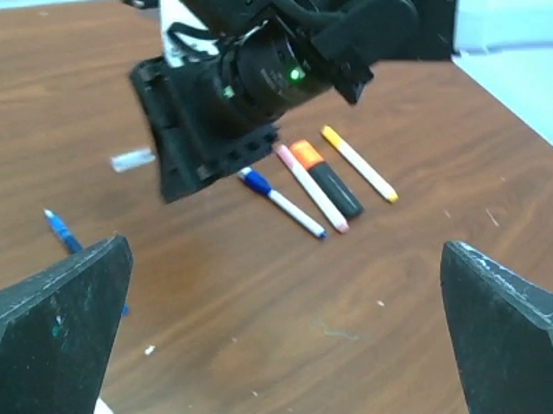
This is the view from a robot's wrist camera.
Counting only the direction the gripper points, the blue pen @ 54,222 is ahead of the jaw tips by 19.0cm.
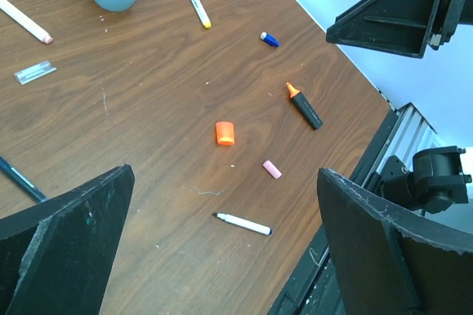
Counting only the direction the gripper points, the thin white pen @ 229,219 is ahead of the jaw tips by 10.2cm.
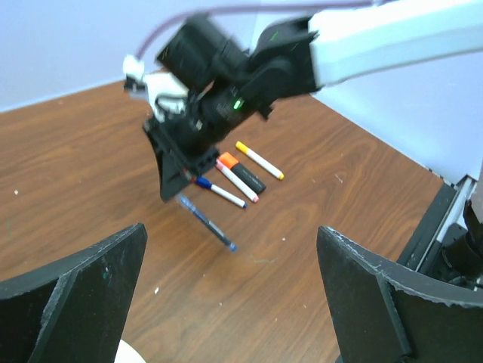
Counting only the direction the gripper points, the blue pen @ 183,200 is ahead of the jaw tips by 23.1cm.
